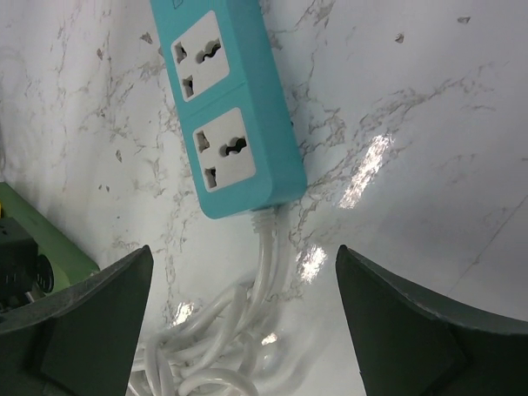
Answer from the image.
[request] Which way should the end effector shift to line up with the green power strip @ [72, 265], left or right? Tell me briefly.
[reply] left
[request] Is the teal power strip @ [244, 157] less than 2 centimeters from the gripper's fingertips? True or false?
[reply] false
